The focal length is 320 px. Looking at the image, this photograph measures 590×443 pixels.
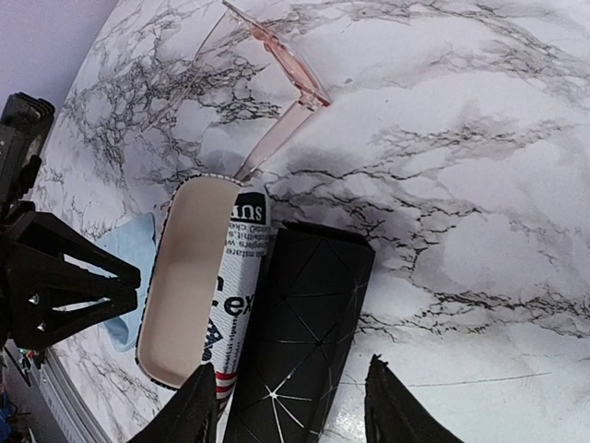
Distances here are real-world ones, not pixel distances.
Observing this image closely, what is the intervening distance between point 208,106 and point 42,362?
48.4 centimetres

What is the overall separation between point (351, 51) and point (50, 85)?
25.10 inches

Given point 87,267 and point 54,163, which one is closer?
point 87,267

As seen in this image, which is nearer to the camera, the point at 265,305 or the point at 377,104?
the point at 265,305

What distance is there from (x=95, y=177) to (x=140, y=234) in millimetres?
145

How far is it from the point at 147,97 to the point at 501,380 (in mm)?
410

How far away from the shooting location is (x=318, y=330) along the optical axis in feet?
0.502

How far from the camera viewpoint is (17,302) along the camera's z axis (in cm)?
12.4

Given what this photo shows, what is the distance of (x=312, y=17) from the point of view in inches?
9.23

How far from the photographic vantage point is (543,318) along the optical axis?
0.125m

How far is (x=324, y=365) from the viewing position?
0.491 ft

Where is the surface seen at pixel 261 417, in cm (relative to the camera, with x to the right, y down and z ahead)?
(-1.5, 11.0, 15.4)

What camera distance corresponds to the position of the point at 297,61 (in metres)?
0.232

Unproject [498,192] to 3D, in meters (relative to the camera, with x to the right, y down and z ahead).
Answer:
(0.117, -0.015, 0.150)

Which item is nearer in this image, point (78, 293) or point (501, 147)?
point (501, 147)

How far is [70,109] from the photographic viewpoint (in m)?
0.472

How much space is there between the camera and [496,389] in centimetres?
12.9

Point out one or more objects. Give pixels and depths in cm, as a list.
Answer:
- black case [300, 341]: 15.5 cm
